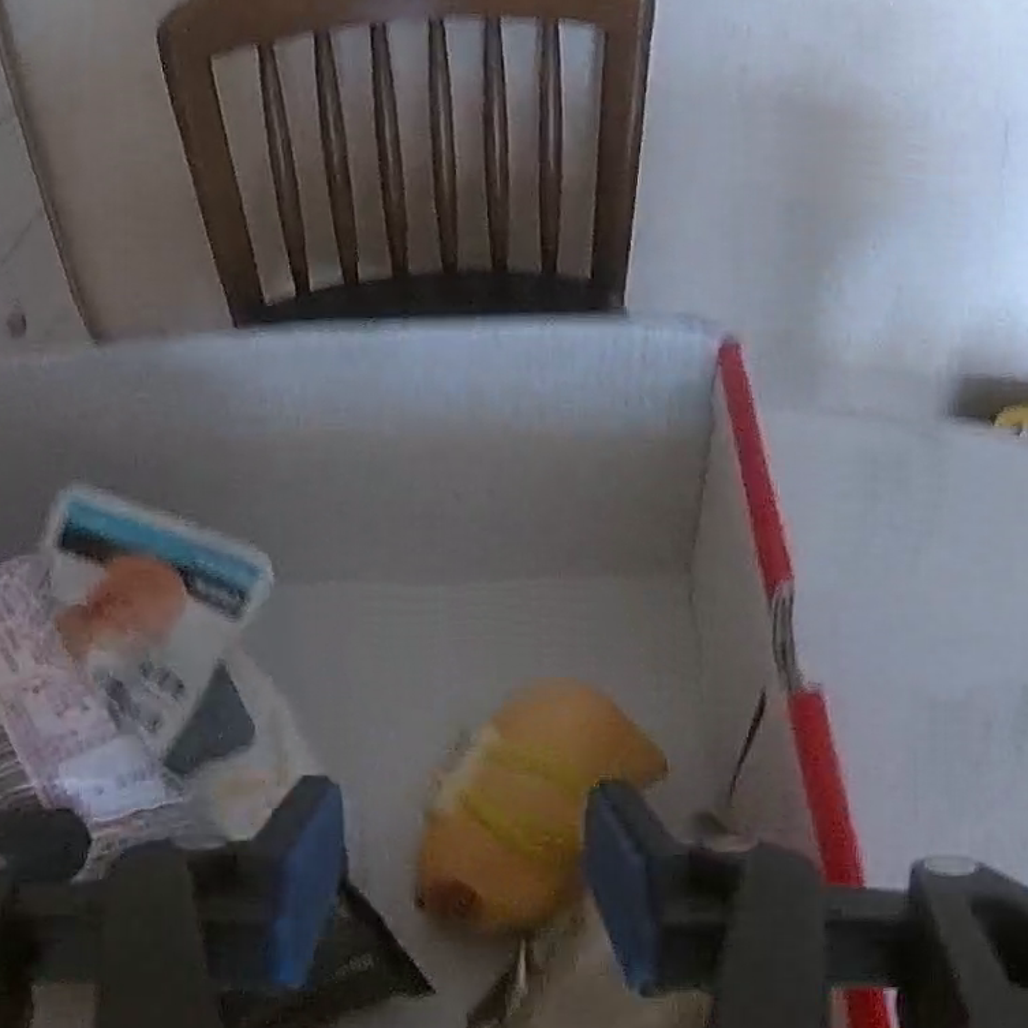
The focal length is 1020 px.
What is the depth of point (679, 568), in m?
0.360
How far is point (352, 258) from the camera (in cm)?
104.0
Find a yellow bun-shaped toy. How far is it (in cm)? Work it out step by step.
Location: (530, 802)
Edge pixels: (454, 928), (602, 694)
Span in the image = √((602 - 454)² + (928 - 694)²) = 277 px
Actual span ≈ 7.9 cm
Depth = focal length × actual span / span in the image = 1020 × 7.9 / 277 = 29.1 cm
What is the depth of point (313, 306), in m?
1.032
